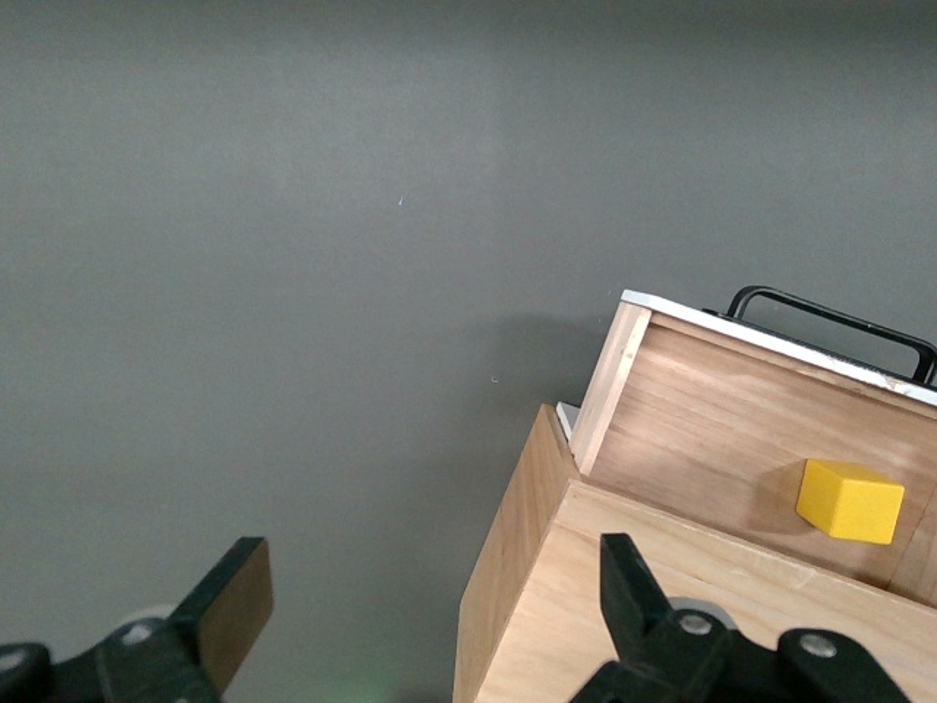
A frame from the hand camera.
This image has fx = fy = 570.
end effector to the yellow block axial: 26.3 cm
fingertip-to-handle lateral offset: right 21.3 cm
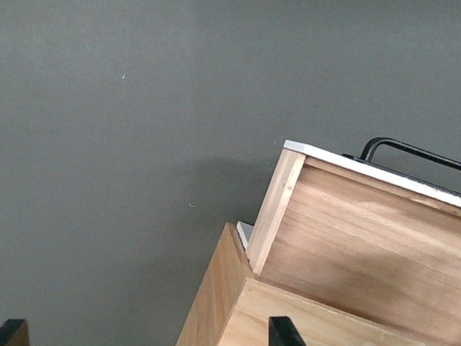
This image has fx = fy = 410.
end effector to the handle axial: 27.0 cm
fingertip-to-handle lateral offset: right 20.9 cm
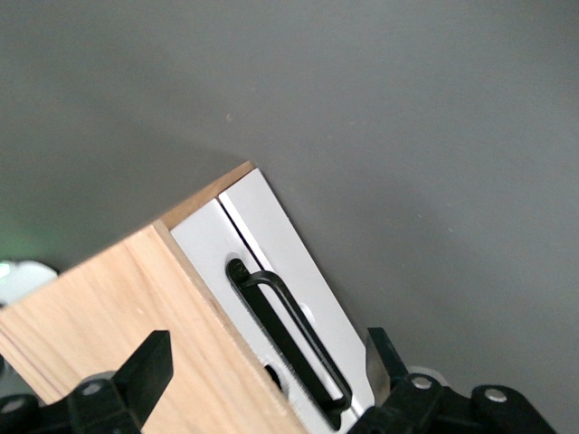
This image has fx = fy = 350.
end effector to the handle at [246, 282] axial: 14.4 cm
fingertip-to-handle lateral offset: left 3.0 cm
